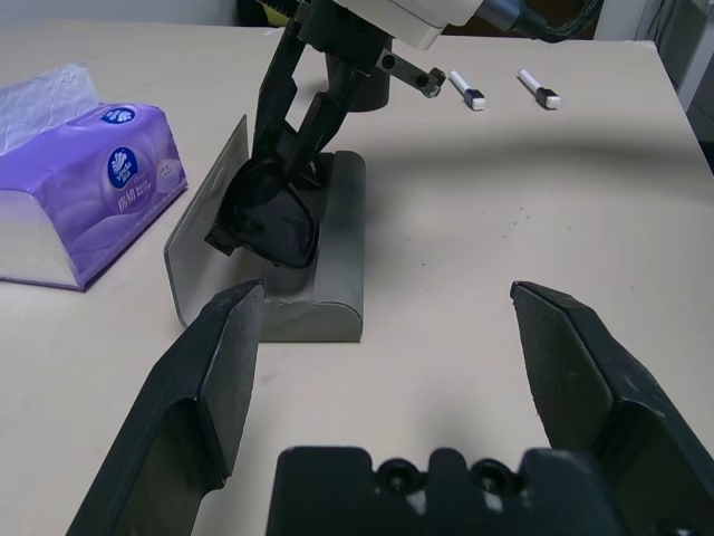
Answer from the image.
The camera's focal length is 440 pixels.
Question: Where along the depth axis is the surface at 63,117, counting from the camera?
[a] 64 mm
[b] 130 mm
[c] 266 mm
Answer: c

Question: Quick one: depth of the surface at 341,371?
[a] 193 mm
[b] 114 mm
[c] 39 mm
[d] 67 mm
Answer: a

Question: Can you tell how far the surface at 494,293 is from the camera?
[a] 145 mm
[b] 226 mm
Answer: b

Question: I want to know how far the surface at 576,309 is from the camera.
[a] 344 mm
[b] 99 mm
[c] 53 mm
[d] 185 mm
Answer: b

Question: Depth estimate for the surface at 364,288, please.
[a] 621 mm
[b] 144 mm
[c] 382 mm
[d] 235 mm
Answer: d

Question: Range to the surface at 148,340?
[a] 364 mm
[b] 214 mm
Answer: b

